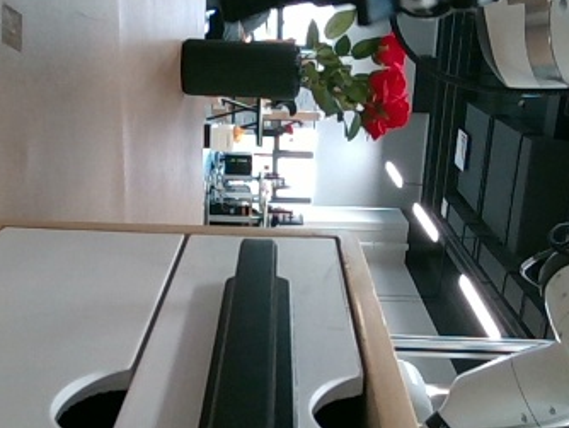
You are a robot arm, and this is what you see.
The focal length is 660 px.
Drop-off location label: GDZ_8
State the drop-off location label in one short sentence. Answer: The drop-off location label is GDZ_8.
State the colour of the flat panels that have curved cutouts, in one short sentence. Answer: The panels are white.
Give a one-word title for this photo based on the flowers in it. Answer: Roses
How much deeper does the surface at column 542, row 372 sit in the image than the surface at column 94, row 347 (centimeters)? Format: JSON Answer: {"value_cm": 47.5}
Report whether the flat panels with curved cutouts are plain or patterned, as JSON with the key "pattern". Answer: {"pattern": "plain"}
Between the bar @ column 241, row 396 and the surface at column 326, row 365, how much farther out is the latter (centimeters)? Format: JSON Answer: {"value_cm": 6.8}
